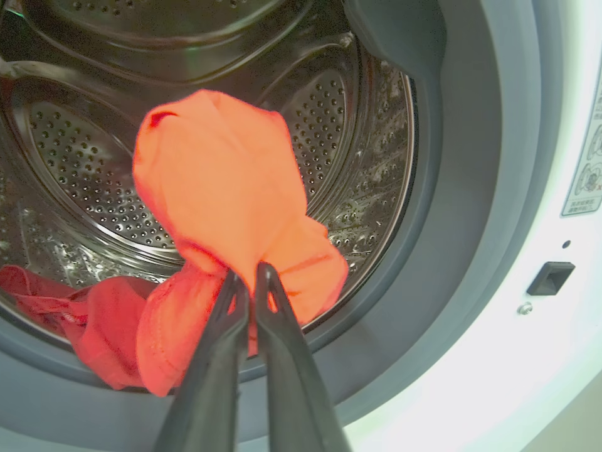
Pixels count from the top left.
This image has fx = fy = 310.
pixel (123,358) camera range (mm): 198
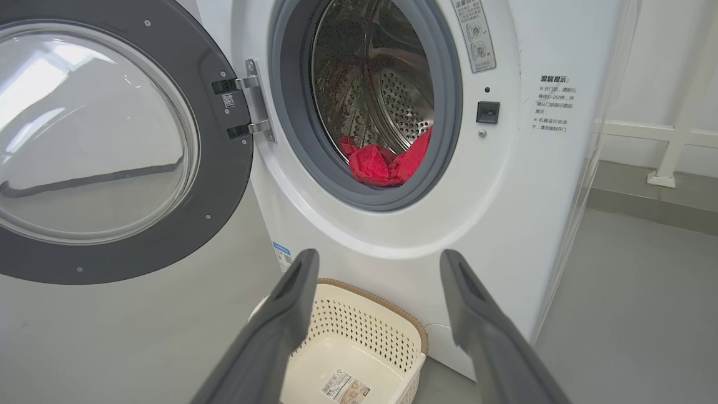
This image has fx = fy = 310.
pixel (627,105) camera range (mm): 979
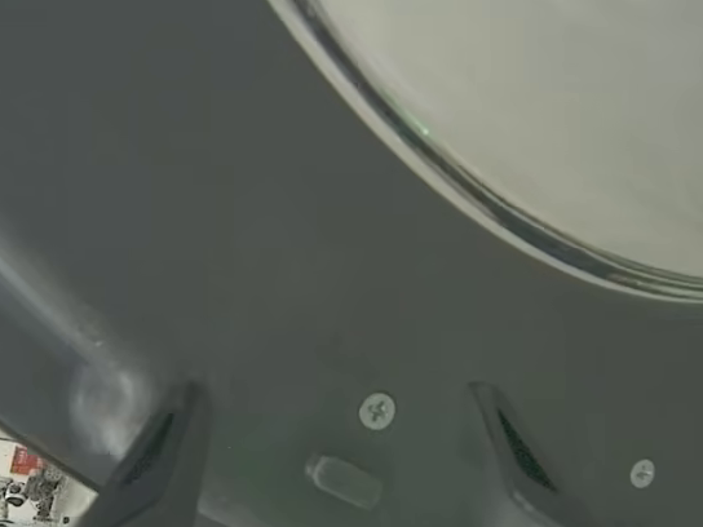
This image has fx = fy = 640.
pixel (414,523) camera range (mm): 124
